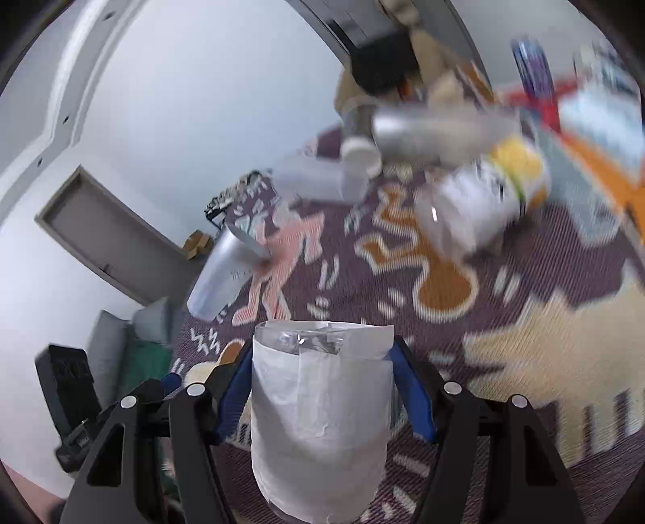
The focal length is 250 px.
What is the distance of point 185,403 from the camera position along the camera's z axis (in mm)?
66

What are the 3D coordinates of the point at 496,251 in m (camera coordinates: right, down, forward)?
(0.151, -0.021, 0.177)

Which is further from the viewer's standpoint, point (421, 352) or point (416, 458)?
point (421, 352)

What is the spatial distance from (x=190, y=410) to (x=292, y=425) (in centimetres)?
4.0

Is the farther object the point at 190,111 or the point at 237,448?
the point at 190,111

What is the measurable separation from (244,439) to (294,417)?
0.664 ft

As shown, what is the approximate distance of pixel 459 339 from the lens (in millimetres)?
163

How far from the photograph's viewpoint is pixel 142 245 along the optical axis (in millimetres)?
2213

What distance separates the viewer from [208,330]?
0.39m

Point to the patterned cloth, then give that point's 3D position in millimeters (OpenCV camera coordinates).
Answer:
(503,282), at (146, 5, 161)

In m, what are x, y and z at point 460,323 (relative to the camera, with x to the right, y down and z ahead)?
(0.108, 0.037, 0.169)

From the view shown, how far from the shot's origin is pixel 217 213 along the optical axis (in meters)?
2.05

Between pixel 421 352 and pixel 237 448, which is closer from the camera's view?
pixel 421 352

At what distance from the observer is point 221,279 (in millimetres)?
358

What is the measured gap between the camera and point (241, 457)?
0.21 meters

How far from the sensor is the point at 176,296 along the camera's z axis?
2.49m

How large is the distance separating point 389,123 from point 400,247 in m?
0.17

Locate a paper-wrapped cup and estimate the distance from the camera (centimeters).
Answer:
(320,419), 8.3 centimeters

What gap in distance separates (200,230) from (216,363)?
8.372 ft
